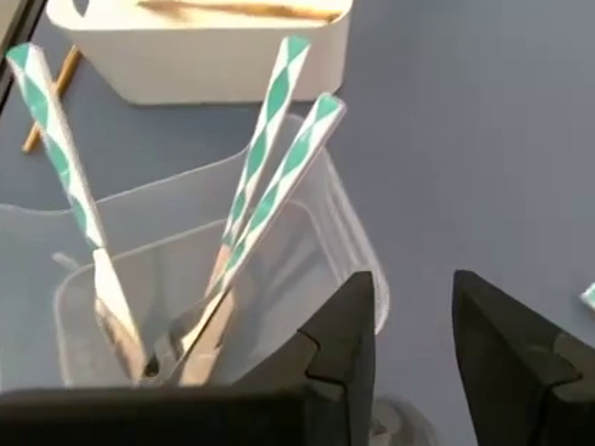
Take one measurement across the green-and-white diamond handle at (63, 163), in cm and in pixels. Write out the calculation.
True span ≈ 18.9 cm
Endpoints: (21, 44), (135, 366)
Span in the image = √((135 − 21)² + (366 − 44)²) = 342 px
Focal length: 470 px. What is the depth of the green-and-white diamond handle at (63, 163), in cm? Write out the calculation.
Distance from the camera = focal length × true span / span in the image = 470 × 18.9 / 342 = 26.0 cm
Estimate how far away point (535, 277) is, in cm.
31.5
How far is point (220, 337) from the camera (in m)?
0.280
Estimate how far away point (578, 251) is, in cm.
32.4
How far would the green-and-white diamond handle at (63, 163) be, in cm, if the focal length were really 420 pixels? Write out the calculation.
Distance from the camera = focal length × true span / span in the image = 420 × 18.9 / 342 = 23.2 cm
